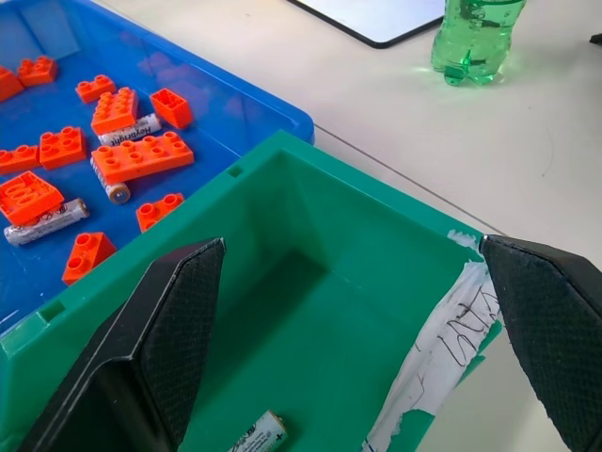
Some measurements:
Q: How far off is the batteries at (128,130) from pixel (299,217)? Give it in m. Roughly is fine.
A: roughly 0.18 m
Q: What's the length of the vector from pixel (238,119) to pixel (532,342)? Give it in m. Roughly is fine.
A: roughly 0.23 m
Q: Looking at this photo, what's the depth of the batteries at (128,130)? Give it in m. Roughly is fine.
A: roughly 0.30 m
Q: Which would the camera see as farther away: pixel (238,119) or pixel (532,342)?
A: pixel (238,119)
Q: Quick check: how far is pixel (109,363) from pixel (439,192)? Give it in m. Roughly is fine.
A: roughly 0.25 m
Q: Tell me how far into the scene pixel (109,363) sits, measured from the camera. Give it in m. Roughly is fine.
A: roughly 0.06 m
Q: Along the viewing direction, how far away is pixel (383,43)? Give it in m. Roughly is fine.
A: roughly 0.39 m
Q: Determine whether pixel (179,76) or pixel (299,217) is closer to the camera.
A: pixel (299,217)
